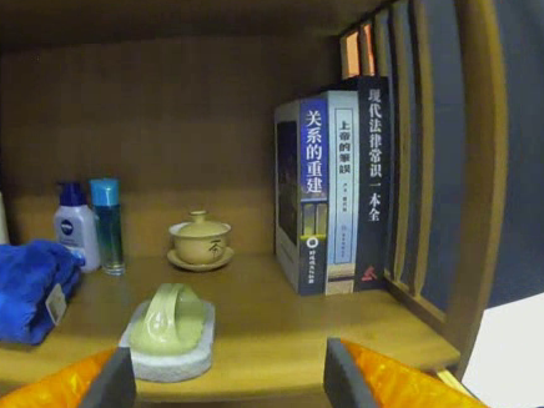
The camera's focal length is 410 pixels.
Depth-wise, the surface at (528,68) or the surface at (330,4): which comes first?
Should be the surface at (330,4).

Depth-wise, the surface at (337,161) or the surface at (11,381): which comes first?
Should be the surface at (11,381).

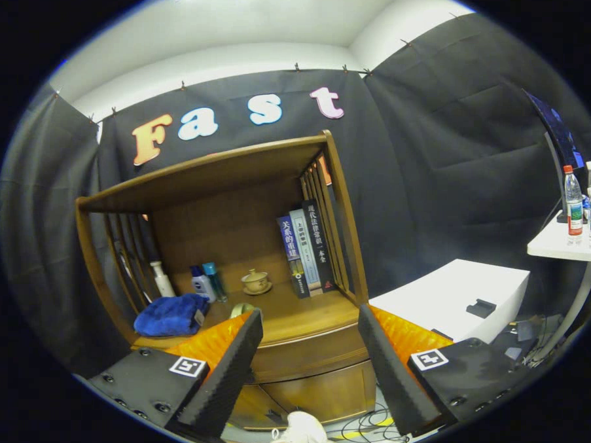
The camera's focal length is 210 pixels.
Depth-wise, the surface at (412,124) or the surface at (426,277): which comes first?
Should be the surface at (426,277).

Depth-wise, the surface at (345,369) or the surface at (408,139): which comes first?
Should be the surface at (345,369).

